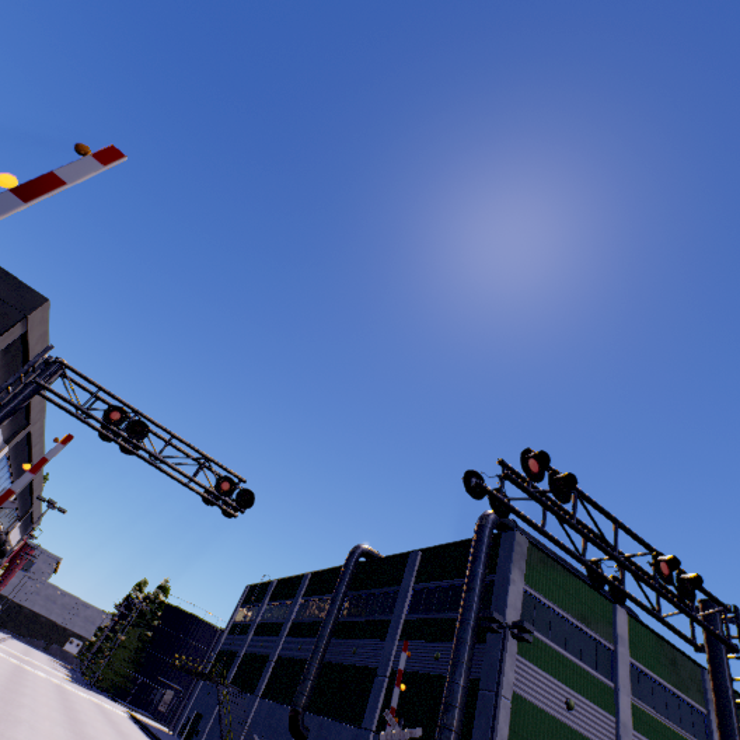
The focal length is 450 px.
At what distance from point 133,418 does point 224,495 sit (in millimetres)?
3914

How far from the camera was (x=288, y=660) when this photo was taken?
34.6 m

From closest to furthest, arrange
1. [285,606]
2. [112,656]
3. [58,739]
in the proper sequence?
[58,739]
[285,606]
[112,656]

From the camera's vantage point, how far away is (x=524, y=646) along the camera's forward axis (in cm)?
2115

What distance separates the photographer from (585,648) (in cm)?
2344

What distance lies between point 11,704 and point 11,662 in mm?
25713

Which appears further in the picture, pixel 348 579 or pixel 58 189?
pixel 348 579

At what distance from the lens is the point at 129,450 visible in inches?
574

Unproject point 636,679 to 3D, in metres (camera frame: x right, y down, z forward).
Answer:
(14.22, 16.60, 24.59)

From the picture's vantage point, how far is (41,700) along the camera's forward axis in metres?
25.3

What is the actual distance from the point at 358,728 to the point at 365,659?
360cm

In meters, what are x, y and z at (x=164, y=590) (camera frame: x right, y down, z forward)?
(-29.82, 31.98, 63.07)

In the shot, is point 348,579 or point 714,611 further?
point 348,579

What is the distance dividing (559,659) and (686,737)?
9.80 metres

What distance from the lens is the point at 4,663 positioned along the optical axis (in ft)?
112

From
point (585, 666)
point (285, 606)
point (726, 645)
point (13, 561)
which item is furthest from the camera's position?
point (13, 561)

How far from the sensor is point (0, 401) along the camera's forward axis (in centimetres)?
1316

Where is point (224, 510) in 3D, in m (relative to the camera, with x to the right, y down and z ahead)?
(-5.15, 4.98, 15.50)

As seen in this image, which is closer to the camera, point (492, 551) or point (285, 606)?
point (492, 551)

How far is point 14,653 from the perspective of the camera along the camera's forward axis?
1890 inches

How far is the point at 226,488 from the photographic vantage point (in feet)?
48.2

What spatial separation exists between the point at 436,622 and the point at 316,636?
44.2ft

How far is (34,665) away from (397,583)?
4539 centimetres
